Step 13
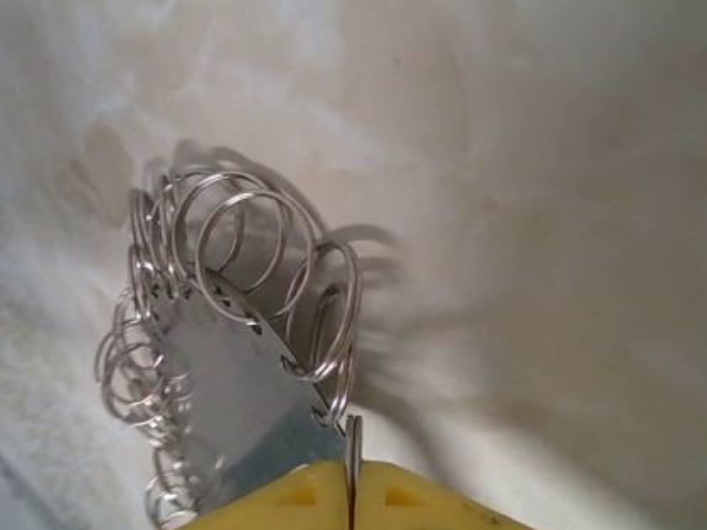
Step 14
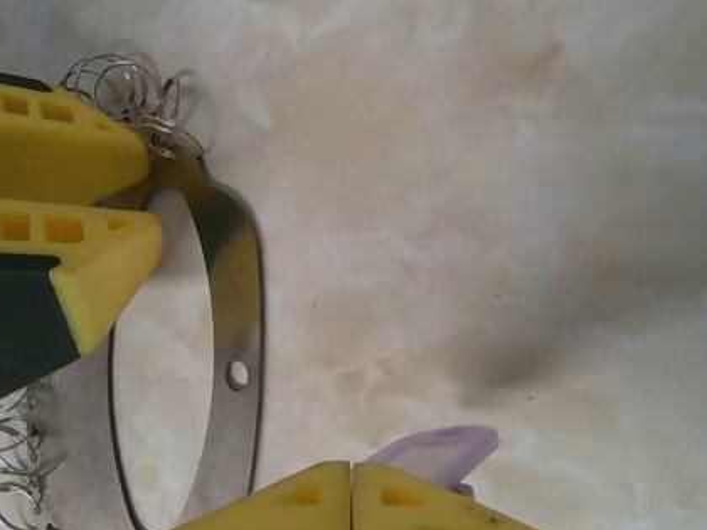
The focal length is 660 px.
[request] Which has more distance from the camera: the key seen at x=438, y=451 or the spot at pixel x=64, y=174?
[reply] It would be the spot at pixel x=64, y=174.
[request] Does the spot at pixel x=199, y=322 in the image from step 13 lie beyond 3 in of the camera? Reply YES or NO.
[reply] YES
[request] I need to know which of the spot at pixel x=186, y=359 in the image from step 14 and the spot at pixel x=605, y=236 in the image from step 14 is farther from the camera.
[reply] It would be the spot at pixel x=186, y=359 in the image from step 14.
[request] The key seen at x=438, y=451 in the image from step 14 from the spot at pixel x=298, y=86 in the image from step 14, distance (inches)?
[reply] Roughly 4.2 in in a straight line.
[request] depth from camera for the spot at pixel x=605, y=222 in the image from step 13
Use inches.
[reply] Somewhere near 2.8 in.
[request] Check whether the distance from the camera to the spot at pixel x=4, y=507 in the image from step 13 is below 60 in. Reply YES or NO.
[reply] YES
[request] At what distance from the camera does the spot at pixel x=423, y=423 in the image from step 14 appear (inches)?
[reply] The depth is 6.4 in.
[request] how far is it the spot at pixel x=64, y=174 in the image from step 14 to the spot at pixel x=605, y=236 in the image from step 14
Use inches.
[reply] They're about 6.3 in apart.
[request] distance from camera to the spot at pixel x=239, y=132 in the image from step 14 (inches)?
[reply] Close to 7.9 in.
